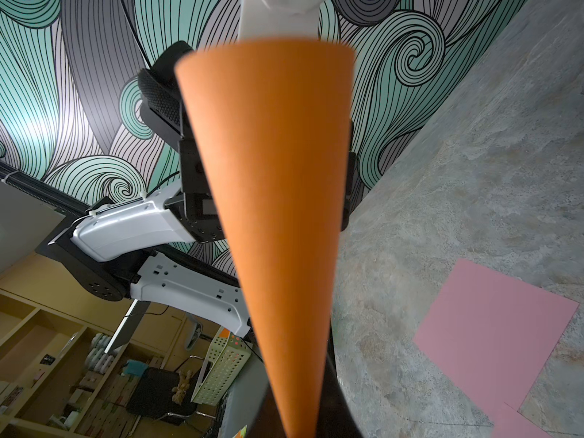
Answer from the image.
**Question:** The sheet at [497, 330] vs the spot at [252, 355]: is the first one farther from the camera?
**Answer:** No.

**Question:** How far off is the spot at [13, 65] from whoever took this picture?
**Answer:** About 22 inches.

